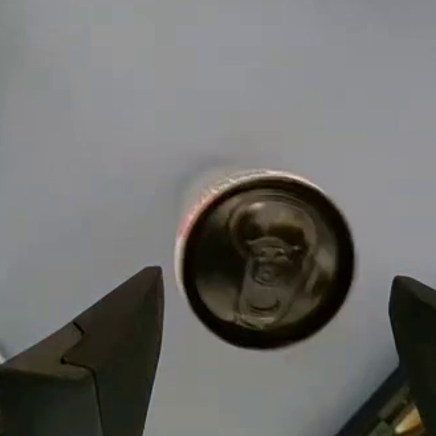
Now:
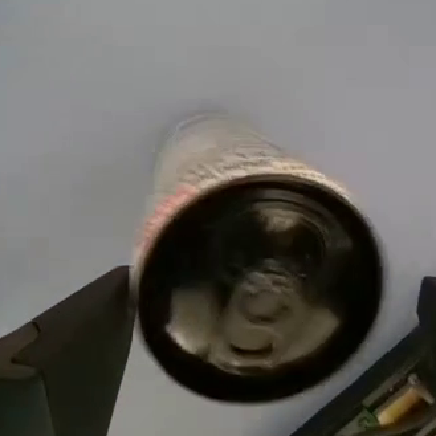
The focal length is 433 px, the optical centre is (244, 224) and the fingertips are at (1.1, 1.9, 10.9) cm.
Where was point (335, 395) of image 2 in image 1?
[355, 411]
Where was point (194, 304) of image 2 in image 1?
[218, 281]
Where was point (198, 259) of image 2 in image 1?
[221, 243]
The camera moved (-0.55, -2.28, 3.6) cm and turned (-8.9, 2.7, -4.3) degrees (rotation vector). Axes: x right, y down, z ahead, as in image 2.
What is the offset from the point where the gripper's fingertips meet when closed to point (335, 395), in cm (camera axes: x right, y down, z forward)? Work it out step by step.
Same point in image 1: (355, 411)
Lens distortion: small
With the camera's turn undone = (355, 411) rotated by (8.9, -2.7, 4.3) degrees = (317, 341)
Shift in y = 341 - 395 = -54 px
Pixels from centre = 341 - 224 = 117 px
Depth = (focal length × move down - pixels from centre × move ahead) / shift = (433 × (-2.28) - 117 × 3.6) / (-54) = (-987.24 - 421.2) / (-54) = -1408.44 / (-54) = 26.1 cm
Right of the camera = (x - centre x) × depth / focal length = (335 - 244) × 26.1 / 433 = 5.5 cm
Down from the camera = (y - centre y) × depth / focal length = (395 - 224) × 26.1 / 433 = 10.3 cm
From the fingertips = (right, down, depth) - fingertips = (5.5, 10.3, 26.1) - (1.1, 1.9, 10.9) = (4.4, 8.4, 15.2) cm
If I closed now, would that point be between the fingertips? no
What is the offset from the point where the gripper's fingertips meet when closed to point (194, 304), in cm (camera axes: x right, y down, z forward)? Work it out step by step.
Same point in image 1: (218, 281)
Lens distortion: small
With the camera's turn undone = (218, 281) rotated by (8.9, -2.7, 4.3) degrees = (196, 211)
Shift in y = 211 - 304 = -93 px
Pixels from centre = 211 - 224 = -13 px
Depth = (focal length × move down - pixels from centre × move ahead) / shift = (433 × (-2.28) - (-13) × 3.6) / (-93) = (-987.24 - (-46.8)) / (-93) = -940.44 / (-93) = 10.1 cm
Right of the camera = (x - centre x) × depth / focal length = (194 - 244) × 10.1 / 433 = -1.2 cm
Down from the camera = (y - centre y) × depth / focal length = (304 - 224) × 10.1 / 433 = 1.9 cm
From the fingertips = (right, down, depth) - fingertips = (-1.2, 1.9, 10.1) - (1.1, 1.9, 10.9) = (-2.3, 0.0, -0.8) cm
If I closed now, would that point be between the fingertips? maybe
